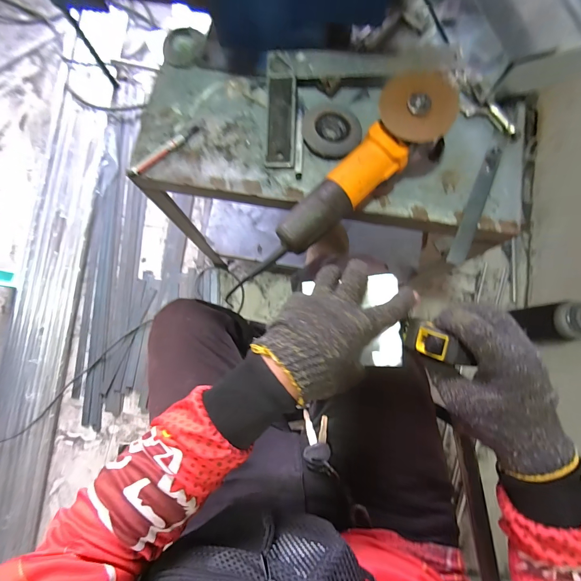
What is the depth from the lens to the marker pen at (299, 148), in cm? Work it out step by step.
Edges: (301, 107), (298, 181)
Real size across the view ~ 11.7 cm
Apparent size = sqrt((301 - 298)**2 + (181 - 107)**2) = 74 px
Focal length ~ 310 px
Distance = focal length * real size / apparent size = 310 * 11.7 / 74 = 49.0 cm
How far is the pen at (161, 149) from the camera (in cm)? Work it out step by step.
Edges: (129, 176), (199, 125)
Real size across the view ~ 13.8 cm
Apparent size = sqrt((199 - 129)**2 + (176 - 125)**2) = 87 px
Distance = focal length * real size / apparent size = 310 * 13.8 / 87 = 49.2 cm
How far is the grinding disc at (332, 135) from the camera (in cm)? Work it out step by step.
Edges: (301, 132), (362, 132)
Real size across the view ~ 9.7 cm
Apparent size = 362 - 301 = 61 px
Distance = focal length * real size / apparent size = 310 * 9.7 / 61 = 49.3 cm
